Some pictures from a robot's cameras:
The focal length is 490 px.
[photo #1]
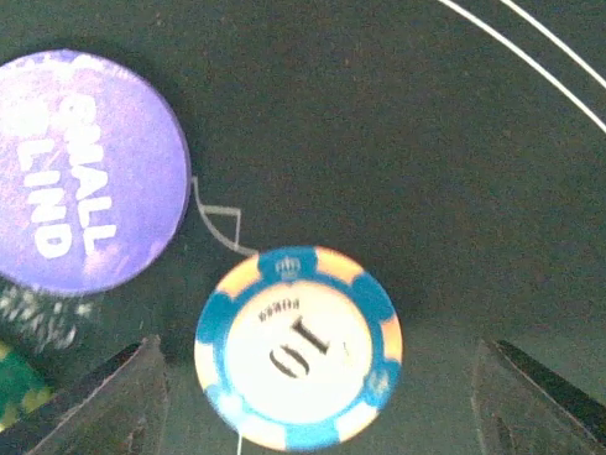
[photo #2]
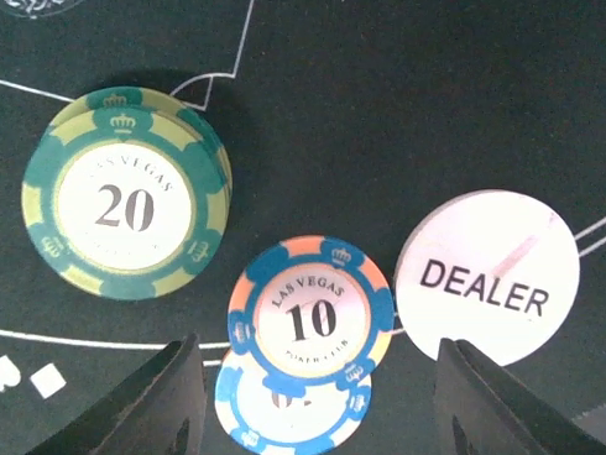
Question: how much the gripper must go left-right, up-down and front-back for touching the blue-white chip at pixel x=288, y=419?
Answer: 8 mm to the left / 33 mm down / 14 mm forward

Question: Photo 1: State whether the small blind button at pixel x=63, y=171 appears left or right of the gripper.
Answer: left

